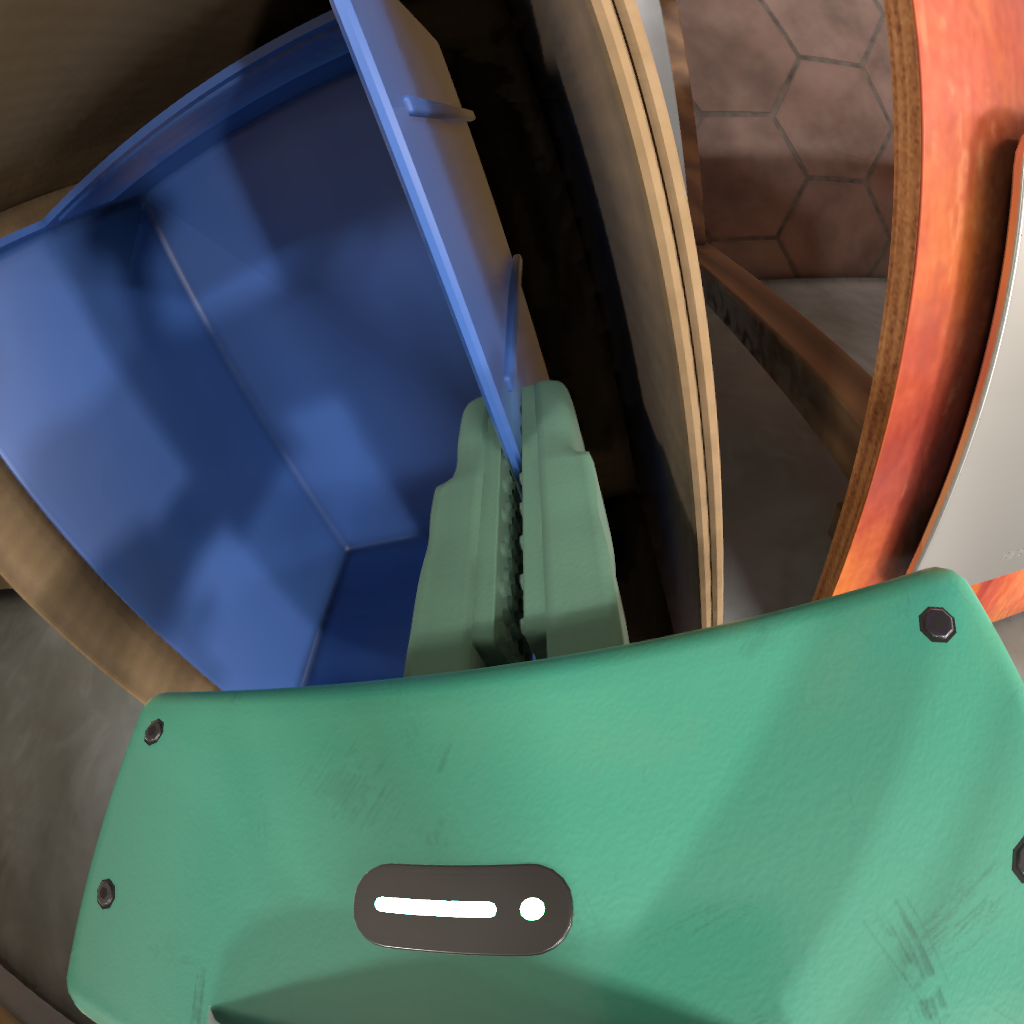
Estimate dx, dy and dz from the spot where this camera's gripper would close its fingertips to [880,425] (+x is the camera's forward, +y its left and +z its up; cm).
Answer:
(2.2, -13.8, 0.0)

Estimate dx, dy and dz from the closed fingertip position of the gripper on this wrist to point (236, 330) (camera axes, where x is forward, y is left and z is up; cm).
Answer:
(6.3, 12.9, 4.9)

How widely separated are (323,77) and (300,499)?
202 millimetres

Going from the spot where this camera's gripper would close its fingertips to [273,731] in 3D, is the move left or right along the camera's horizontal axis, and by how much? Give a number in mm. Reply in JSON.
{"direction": "left", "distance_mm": 31}

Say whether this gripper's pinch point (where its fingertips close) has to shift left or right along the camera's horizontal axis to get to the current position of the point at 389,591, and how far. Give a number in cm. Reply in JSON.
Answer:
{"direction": "left", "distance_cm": 6.7}

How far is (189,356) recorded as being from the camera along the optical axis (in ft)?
0.627

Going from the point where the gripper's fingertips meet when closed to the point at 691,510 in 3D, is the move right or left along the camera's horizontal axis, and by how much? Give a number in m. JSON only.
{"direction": "right", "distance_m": 0.031}

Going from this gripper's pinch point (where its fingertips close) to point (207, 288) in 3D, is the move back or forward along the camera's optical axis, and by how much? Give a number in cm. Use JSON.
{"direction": "forward", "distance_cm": 4.8}

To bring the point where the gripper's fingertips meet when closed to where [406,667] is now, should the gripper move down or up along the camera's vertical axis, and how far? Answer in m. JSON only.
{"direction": "down", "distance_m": 0.055}

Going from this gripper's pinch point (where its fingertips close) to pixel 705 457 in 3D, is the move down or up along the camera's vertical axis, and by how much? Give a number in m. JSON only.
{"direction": "down", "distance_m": 0.024}

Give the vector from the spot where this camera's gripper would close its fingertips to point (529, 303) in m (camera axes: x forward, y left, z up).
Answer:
(0.088, -0.005, 0.064)

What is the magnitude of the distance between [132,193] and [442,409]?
17.3cm

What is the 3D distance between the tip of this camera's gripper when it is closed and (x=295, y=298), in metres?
0.124

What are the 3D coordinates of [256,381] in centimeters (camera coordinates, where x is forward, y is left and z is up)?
(22.4, 12.2, 6.2)

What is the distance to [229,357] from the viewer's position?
0.703ft

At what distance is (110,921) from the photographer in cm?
3.5

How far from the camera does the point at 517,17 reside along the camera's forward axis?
4.58 inches

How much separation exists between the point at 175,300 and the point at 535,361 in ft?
0.527

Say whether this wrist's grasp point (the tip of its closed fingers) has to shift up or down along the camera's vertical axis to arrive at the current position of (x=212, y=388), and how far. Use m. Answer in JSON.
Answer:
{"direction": "up", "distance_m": 0.022}

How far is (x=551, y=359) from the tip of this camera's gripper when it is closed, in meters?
0.117
